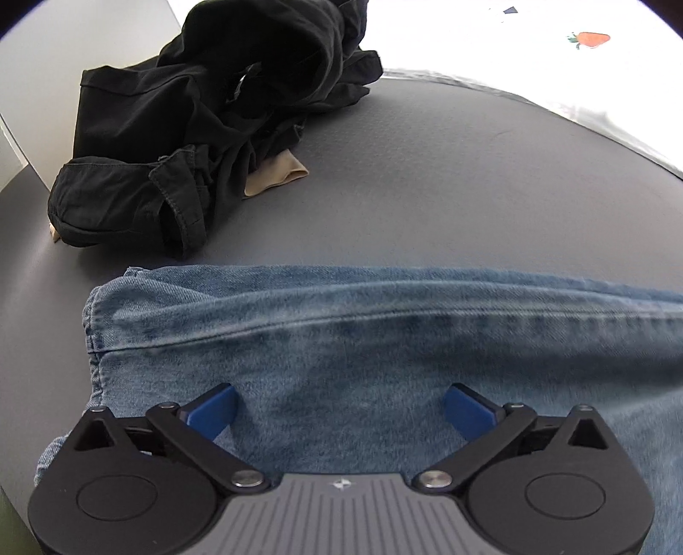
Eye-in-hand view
Is the distance from the camera to pixel (310, 410) greater than the distance to pixel (445, 104)?
1. Yes 2. No
Answer: 2
Give me the depth of pixel (229, 153).
1. 10.2 inches 2. 5.2 inches 3. 2.7 inches 4. 1.4 inches
Answer: 1
What distance separates pixel (445, 61) from the camera?
1. 3.7 inches 2. 14.5 inches 3. 7.4 inches 4. 1.9 inches
Answer: 2
Tell me how far it is between pixel (255, 354) and pixel (229, 153).
1. 4.5 inches 2. 8.5 inches
Answer: 2
Which is closer to the camera if you compare pixel (544, 170) and pixel (506, 248)?
1. pixel (506, 248) 2. pixel (544, 170)
Answer: 1
